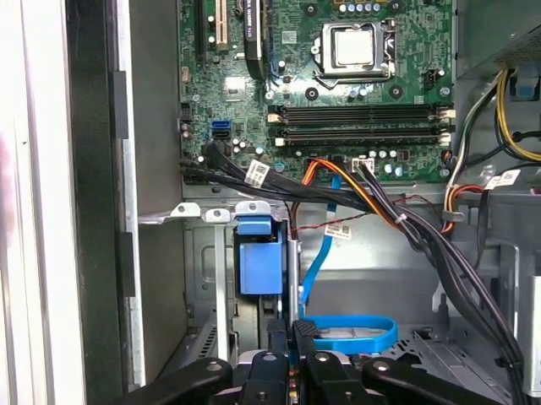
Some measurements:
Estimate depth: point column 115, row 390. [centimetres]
16.0 centimetres

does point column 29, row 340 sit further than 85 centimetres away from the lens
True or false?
false

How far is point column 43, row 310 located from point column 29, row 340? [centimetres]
3.7 centimetres

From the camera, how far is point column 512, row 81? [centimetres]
30.6 centimetres

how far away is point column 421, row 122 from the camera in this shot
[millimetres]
296 millimetres

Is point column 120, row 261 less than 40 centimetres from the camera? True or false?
true

